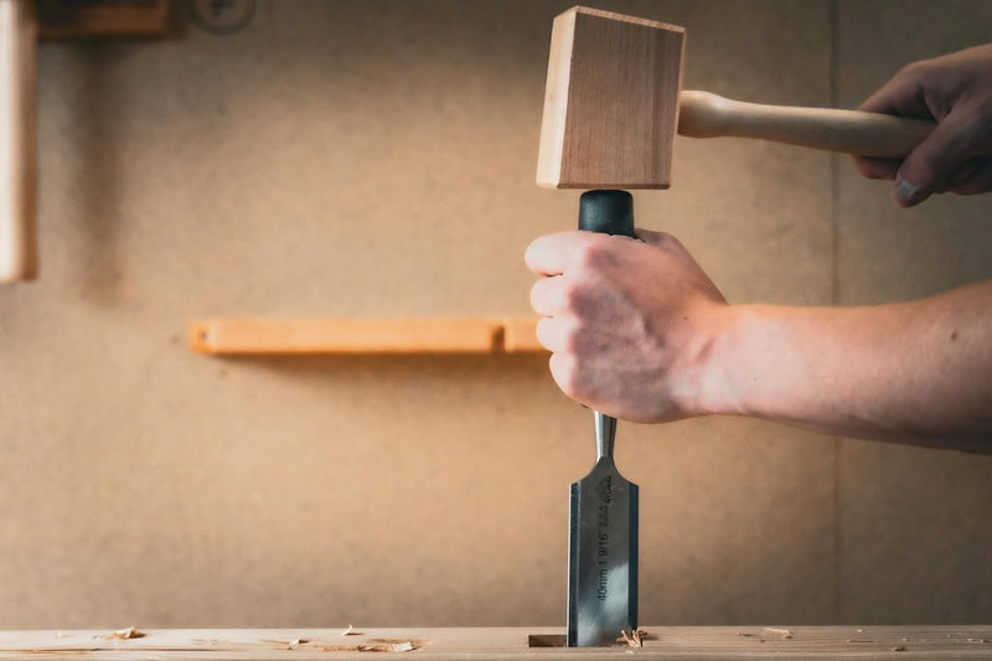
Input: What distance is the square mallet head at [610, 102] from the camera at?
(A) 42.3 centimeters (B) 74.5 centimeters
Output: (B)
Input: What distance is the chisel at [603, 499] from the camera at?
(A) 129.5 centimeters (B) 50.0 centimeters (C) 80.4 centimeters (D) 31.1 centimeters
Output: (C)
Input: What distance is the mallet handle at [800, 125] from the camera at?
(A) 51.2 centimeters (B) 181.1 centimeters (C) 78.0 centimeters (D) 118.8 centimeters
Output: (C)
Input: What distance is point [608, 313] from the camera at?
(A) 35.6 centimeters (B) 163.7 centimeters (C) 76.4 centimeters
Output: (C)
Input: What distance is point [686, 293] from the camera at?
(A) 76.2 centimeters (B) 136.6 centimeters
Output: (A)
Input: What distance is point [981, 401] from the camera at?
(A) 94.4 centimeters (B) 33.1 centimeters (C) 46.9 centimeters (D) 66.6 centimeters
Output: (D)
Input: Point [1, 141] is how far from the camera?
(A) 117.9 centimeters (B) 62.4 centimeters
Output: (A)
